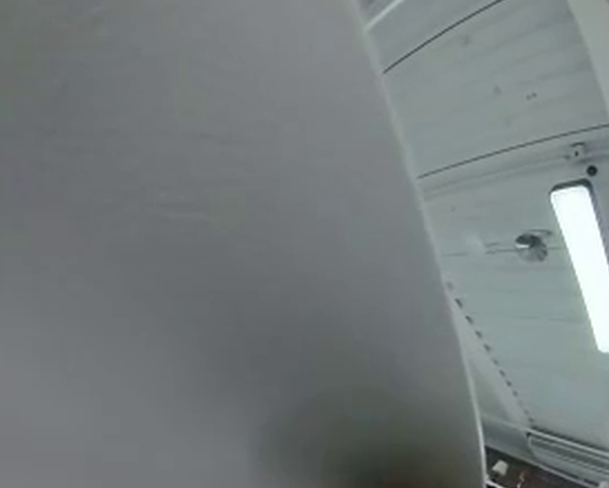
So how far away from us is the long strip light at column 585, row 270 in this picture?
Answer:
Approximately 1.195 metres.
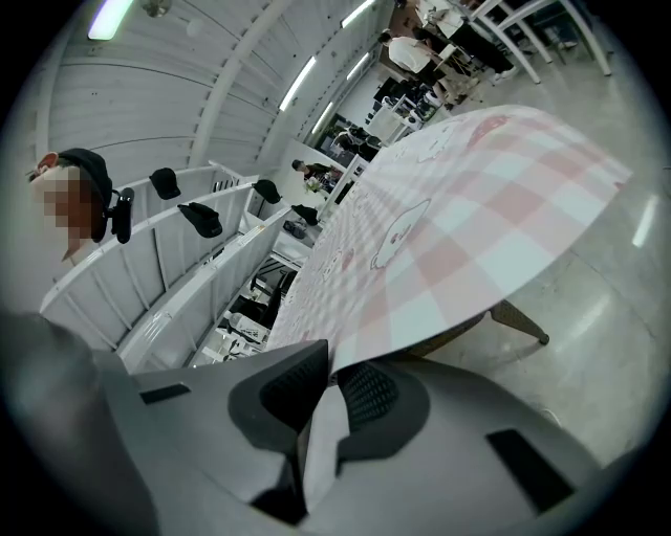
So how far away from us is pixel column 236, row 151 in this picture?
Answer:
Approximately 2.374 metres.
